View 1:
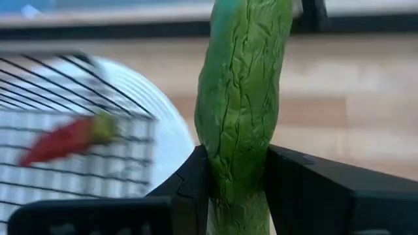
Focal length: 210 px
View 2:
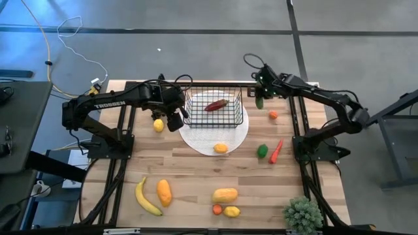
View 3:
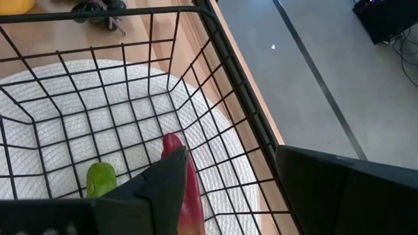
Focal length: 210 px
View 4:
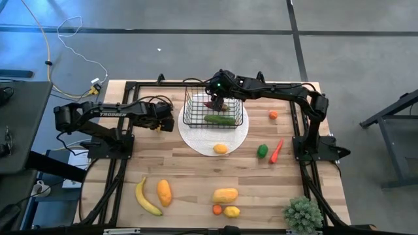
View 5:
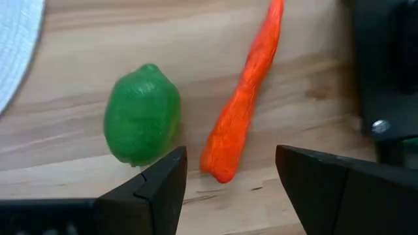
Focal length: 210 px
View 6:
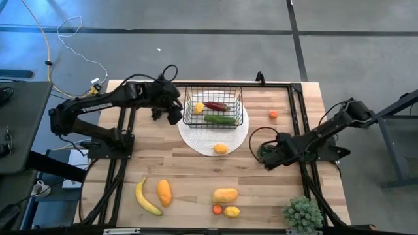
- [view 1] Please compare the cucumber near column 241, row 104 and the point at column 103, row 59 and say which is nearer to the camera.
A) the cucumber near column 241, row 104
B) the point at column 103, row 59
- A
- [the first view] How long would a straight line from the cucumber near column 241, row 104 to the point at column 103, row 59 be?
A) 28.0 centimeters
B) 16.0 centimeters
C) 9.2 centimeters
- A
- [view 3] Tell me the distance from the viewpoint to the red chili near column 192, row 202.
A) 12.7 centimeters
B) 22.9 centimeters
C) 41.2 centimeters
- B
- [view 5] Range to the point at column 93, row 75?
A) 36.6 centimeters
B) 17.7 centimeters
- B
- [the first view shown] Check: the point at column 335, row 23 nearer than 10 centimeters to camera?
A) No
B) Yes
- A
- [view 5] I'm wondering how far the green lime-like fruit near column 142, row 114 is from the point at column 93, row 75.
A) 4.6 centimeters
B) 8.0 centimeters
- B
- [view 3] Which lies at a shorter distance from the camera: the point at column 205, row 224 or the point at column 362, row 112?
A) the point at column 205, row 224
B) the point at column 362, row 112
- A
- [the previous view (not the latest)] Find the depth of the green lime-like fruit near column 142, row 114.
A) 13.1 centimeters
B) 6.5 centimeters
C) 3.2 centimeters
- A
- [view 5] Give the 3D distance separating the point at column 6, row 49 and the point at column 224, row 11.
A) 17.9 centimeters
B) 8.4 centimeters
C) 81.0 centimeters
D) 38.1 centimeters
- A
